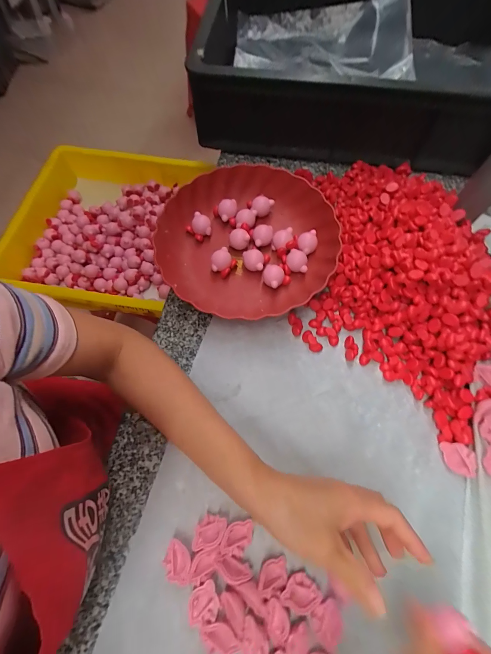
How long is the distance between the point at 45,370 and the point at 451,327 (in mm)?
416

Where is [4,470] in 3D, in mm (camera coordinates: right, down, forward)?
(-146, 87, 180)

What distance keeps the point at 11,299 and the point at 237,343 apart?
23.6cm

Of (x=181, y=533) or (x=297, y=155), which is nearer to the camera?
(x=181, y=533)

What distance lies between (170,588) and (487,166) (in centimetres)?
58.0

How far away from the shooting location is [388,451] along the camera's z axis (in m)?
0.342

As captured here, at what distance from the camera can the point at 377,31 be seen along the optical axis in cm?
58.2

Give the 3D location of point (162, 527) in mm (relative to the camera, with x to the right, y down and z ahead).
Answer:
(-87, 209, 311)

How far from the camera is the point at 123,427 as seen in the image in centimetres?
34.9

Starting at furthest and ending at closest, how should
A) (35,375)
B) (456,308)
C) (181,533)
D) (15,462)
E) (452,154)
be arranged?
(452,154) > (456,308) > (181,533) > (35,375) > (15,462)

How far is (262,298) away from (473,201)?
11.69 inches

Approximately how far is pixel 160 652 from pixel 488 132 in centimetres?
74.9

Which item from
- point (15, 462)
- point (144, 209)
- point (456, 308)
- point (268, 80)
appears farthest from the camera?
point (144, 209)

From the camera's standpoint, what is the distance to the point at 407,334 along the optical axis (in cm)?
36.8

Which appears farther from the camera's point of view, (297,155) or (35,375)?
(297,155)

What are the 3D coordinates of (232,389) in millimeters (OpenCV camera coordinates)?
(-15, 74, 353)

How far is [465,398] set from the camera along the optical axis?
337 millimetres

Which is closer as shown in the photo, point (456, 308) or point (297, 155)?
point (456, 308)

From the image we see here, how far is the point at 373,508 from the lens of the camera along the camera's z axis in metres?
0.234

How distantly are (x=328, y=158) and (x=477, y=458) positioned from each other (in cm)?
48.0

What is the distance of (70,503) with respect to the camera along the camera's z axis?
0.751ft

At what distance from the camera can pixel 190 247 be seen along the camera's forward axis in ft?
1.476

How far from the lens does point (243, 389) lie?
35.4cm
